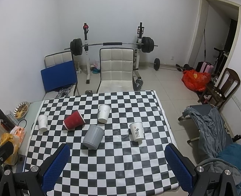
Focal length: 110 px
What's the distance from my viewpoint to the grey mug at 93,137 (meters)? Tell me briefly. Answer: The camera is 0.53 meters from the grey mug at 93,137.
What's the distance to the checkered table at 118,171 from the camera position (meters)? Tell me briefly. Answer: The camera is 0.48 meters from the checkered table at 118,171.
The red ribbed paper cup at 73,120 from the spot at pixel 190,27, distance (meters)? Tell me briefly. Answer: Around 3.18 meters.
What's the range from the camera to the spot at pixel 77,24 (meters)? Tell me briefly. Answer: 1.84 meters.
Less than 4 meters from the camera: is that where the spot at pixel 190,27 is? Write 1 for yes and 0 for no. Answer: 1
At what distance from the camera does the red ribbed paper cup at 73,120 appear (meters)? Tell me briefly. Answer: 0.61 meters, roughly.
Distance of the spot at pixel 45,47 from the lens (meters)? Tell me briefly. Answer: Depth: 1.28 meters.
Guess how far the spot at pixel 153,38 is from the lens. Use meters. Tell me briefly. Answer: That's 2.30 meters.
